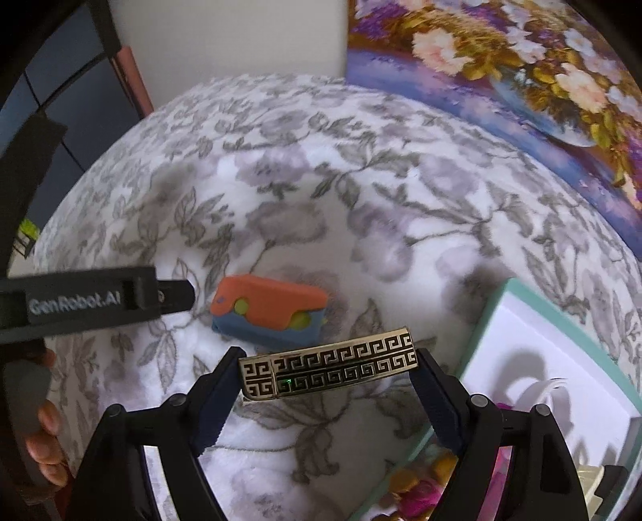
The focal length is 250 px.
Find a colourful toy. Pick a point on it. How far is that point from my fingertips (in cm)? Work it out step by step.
Where the fingertips would meet: pixel (327, 350), depth ≈ 12.9 cm
Colourful toy: pixel (277, 315), depth ≈ 13.6 cm
Ahead = object depth − fingertip depth = 13.6 − 12.9 = 0.7 cm
Right of the fingertips ≈ -2.8 cm
Down from the fingertips ≈ -1.8 cm
Straight-line distance = √(ahead² + right² + down²) = √(0.7² + (-2.8)² + (-1.8)²) = 3.4 cm
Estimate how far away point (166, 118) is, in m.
0.369
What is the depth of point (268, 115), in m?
0.283
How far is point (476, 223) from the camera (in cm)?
17.4
